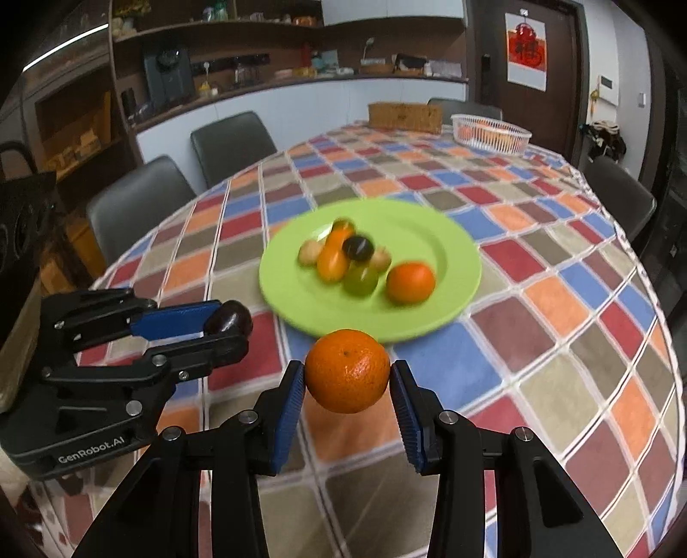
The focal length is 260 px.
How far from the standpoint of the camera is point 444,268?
24.2 centimetres

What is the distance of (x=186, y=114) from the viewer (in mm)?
728

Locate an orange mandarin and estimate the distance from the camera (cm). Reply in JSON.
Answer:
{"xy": [347, 370], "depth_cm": 10.4}

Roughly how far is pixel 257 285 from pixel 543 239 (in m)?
0.37

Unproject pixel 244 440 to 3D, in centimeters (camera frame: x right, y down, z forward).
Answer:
(-3.0, 4.3, 6.6)

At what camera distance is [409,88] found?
1.39 meters

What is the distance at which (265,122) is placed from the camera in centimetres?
110.1

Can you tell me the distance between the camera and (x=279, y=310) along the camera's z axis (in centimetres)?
21.0

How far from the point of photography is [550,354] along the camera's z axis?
175 mm

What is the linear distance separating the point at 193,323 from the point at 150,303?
0.03 m

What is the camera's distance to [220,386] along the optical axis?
7.31 inches

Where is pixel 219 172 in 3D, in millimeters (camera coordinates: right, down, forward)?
(-518, -497, 896)

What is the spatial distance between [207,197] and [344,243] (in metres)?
0.43

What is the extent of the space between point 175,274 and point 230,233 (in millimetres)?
101

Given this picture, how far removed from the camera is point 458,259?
244 millimetres

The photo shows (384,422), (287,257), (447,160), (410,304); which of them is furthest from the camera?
(447,160)

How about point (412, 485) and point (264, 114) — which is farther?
point (264, 114)

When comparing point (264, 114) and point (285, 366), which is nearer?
point (285, 366)
